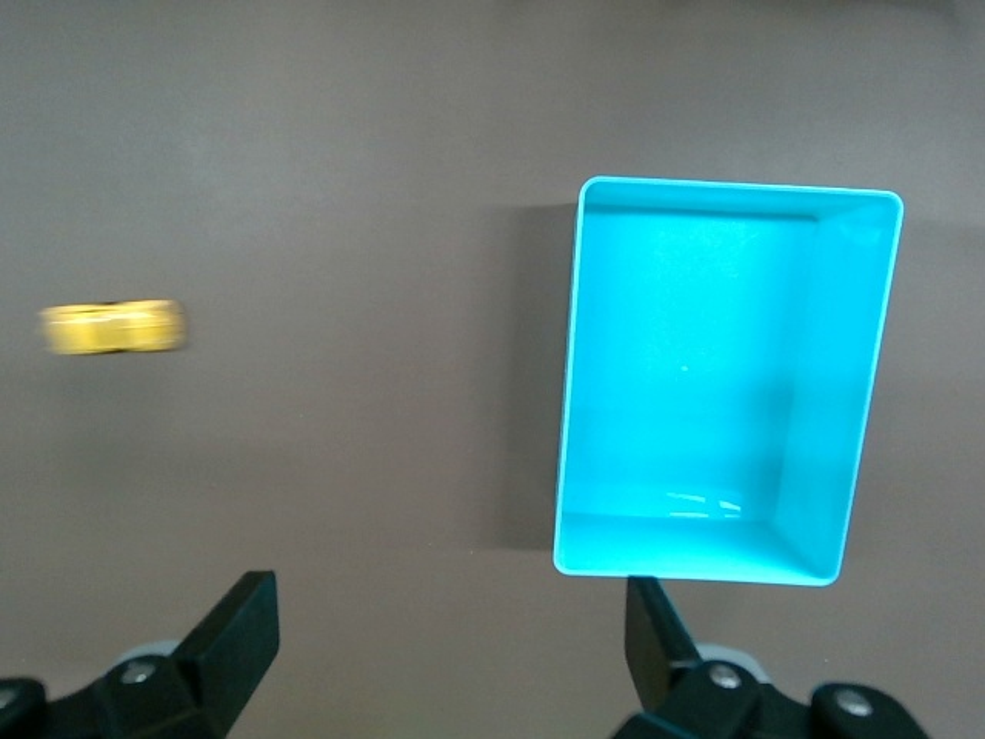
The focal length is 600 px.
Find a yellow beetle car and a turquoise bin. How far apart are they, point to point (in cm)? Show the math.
Yellow beetle car: pixel (134, 324), depth ≈ 56.5 cm
Turquoise bin: pixel (730, 300), depth ≈ 55.2 cm
Difference in the image plane ≈ 56.4 cm
Depth difference = 56.5 - 55.2 = 1.3 cm
Distance = √(difference in the image plane² + depth difference²) = √(56.4² + 1.3²) = 56.4 cm
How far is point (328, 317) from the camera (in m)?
0.56
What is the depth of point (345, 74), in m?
0.52
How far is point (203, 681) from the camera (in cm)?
11.4
